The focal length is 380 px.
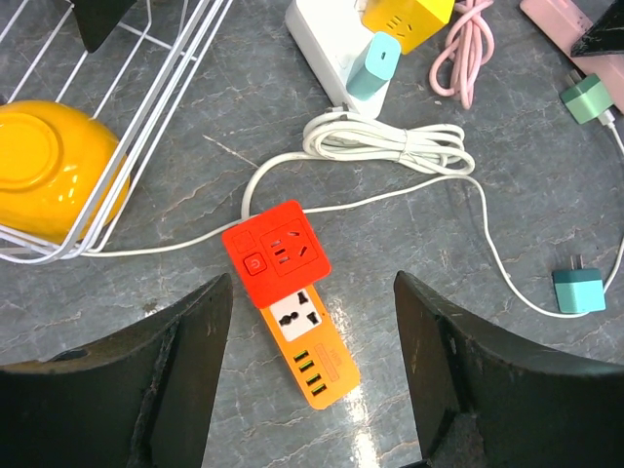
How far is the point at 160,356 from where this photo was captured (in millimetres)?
82

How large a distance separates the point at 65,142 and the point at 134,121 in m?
0.068

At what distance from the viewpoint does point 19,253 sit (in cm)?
29.8

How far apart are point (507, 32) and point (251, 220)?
1.379ft

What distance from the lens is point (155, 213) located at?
335mm

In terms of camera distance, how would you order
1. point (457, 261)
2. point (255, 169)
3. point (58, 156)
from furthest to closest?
point (457, 261)
point (255, 169)
point (58, 156)

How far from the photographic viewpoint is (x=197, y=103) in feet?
1.183

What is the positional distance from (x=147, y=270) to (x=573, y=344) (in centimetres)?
44.2

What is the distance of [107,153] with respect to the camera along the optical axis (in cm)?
28.1

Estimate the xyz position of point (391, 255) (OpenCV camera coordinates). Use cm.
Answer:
(7.3, 2.0, 38.0)

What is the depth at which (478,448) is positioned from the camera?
7.6cm

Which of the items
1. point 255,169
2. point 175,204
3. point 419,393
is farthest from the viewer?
point 255,169

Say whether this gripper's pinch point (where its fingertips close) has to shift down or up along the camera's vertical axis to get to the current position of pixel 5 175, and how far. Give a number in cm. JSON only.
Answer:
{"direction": "up", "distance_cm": 5.7}

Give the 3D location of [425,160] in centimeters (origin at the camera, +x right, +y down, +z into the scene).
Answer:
(10.9, -7.6, 38.5)

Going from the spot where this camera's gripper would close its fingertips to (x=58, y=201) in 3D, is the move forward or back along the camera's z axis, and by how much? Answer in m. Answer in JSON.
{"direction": "forward", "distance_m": 0.107}

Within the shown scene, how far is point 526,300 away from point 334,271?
214mm

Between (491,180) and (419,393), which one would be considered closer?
(419,393)

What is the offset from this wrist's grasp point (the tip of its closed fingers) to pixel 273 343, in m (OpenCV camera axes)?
(-0.038, 0.078, 0.190)

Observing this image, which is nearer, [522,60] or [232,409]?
[232,409]

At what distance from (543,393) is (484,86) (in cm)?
46.6

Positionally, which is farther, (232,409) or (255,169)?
(255,169)

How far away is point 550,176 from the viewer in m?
0.443

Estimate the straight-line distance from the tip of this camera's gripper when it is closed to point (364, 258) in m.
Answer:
0.228

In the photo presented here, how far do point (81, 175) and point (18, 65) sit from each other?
156 millimetres

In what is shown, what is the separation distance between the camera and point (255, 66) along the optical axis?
1.247 feet

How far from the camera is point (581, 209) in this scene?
0.445 m

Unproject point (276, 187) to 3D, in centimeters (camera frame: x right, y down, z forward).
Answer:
(-3.9, -4.5, 36.4)
